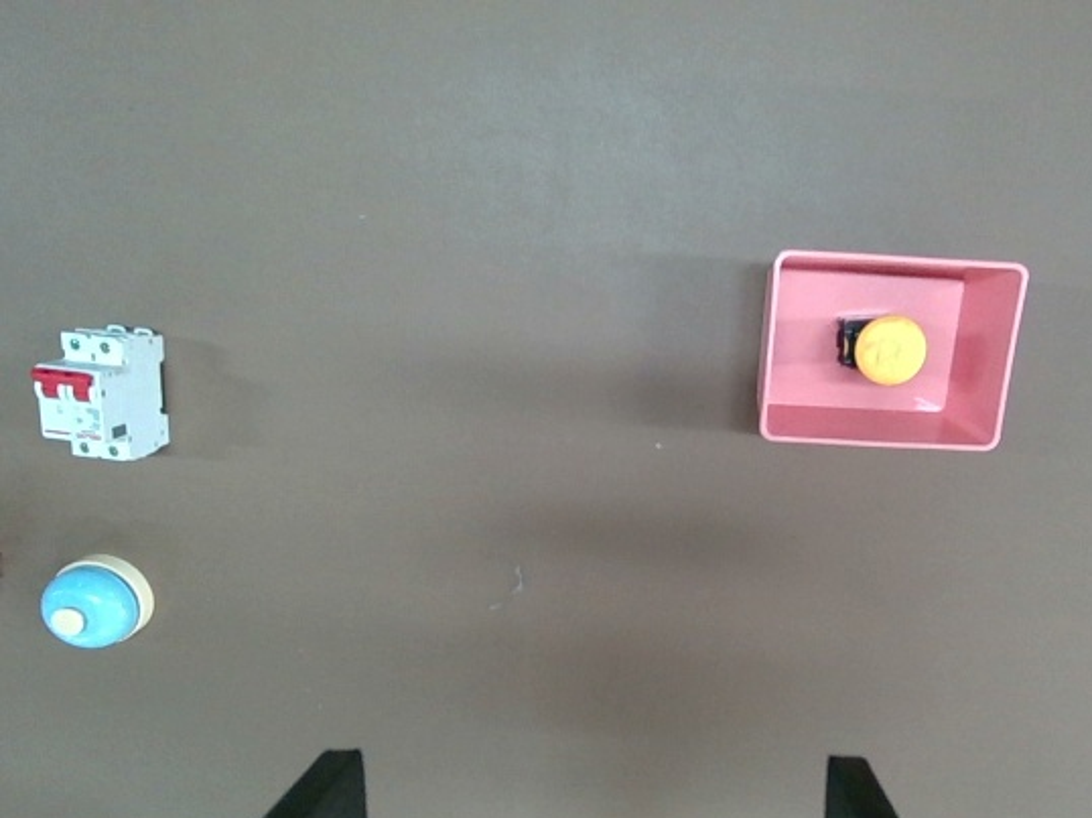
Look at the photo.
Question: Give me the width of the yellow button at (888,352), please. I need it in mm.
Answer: Approximately 37 mm.

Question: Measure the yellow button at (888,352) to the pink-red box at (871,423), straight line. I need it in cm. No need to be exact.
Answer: Somewhere around 7 cm.

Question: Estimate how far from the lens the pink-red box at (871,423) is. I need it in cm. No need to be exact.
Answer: The pink-red box at (871,423) sits about 51 cm away.

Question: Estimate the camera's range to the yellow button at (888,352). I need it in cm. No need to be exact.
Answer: 44 cm or so.

